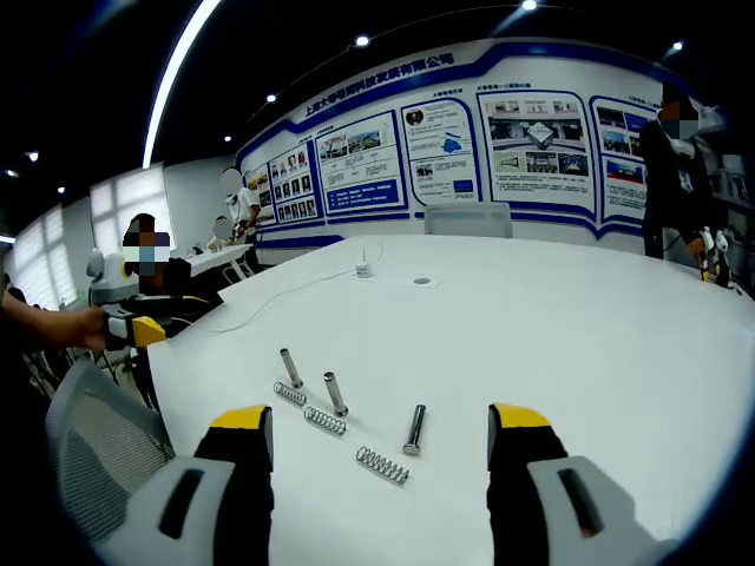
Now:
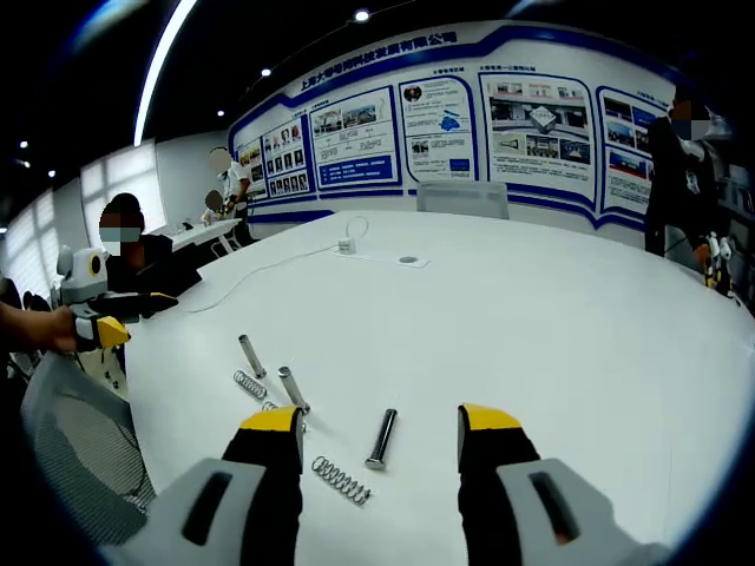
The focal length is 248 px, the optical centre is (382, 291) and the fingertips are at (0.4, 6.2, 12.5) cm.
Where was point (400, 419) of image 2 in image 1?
[429, 413]
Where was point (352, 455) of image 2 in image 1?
[389, 444]
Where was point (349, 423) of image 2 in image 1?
[384, 419]
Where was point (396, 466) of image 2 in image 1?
[429, 452]
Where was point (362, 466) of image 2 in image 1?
[399, 452]
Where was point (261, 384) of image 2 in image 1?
[300, 392]
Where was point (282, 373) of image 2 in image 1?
[327, 377]
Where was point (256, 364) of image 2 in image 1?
[294, 375]
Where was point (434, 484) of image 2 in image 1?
[462, 466]
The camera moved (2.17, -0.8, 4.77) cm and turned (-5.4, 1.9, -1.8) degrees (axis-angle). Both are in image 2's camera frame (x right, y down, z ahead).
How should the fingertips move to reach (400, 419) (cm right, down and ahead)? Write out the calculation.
In image 1: (429, 413)
Lens distortion: small
With the camera's turn undone = (429, 413) rotated by (5.4, -1.9, 1.8) degrees = (415, 386)
Parallax in y = 386 - 419 = -33 px
Pixels from centre = 386 - 291 = 95 px
Depth = (focal length * move down - pixels from centre * move ahead) / parallax = (248 * (-0.8) - 95 * 4.77) / (-33) = (-198.4 - 453.15) / (-33) = -651.55 / (-33) = 19.7 cm
Right of the camera ~ 1.6 cm
Down from the camera ~ 11.2 cm
From the fingertips = (right, down, depth) - fingertips = (1.6, 11.2, 19.7) - (0.4, 6.2, 12.5) = (1.2, 5.0, 7.2) cm
If I closed now, would that point be between the fingertips? no
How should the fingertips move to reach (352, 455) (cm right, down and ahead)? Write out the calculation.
In image 1: (389, 444)
Lens distortion: too large to triangulate
Depth ~ 17.5 cm
Right of the camera ~ -2.5 cm
Down from the camera ~ 13.9 cm
From the fingertips = (right, down, depth) - fingertips = (-2.5, 13.9, 17.5) - (0.4, 6.2, 12.5) = (-2.9, 7.7, 5.0) cm
If I closed now, would that point be between the fingertips? no
